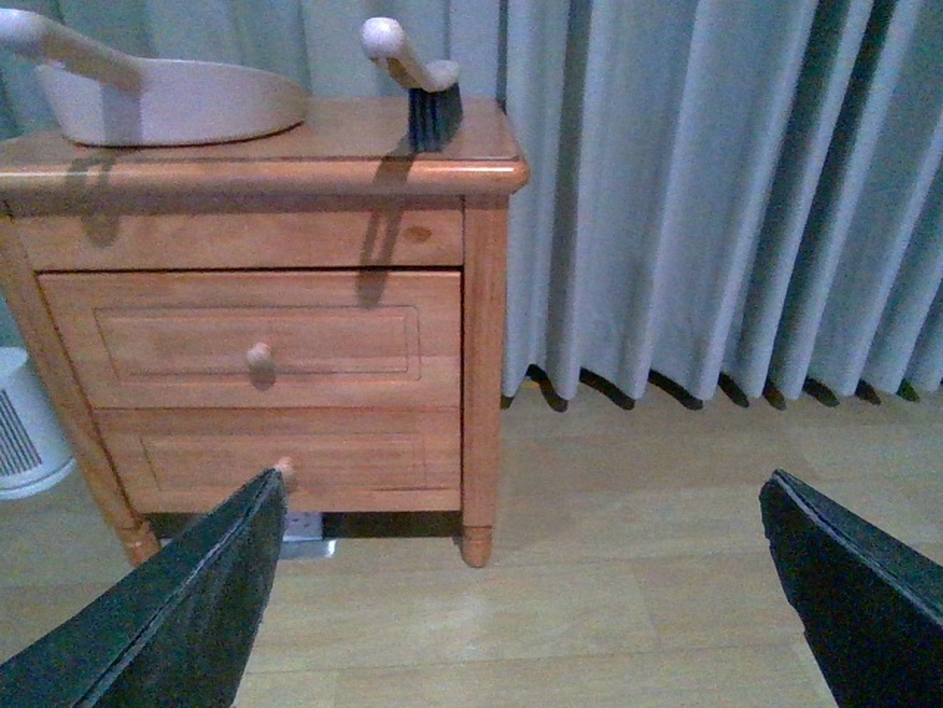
the pale handle @ (388,47) offset left or right: Left: 6.5 centimeters
depth of the pale handle @ (388,47): 39.1 centimeters
